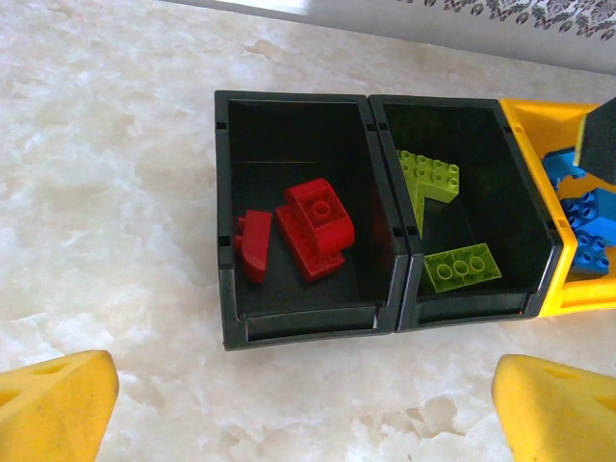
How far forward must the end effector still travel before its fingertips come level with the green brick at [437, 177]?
26.7 cm.
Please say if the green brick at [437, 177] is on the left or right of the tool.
Right.
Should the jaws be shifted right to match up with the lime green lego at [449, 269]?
Yes.
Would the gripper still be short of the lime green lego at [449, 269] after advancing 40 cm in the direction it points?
No.
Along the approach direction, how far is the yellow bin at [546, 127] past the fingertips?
28.7 cm.
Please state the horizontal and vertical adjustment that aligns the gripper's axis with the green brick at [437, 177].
Right 12.2 cm, down 3.4 cm.
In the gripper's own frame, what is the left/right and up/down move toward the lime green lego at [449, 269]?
Right 11.8 cm, down 8.8 cm.
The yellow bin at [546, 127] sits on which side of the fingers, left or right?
Right.
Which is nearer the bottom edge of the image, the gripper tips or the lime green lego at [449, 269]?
The gripper tips.
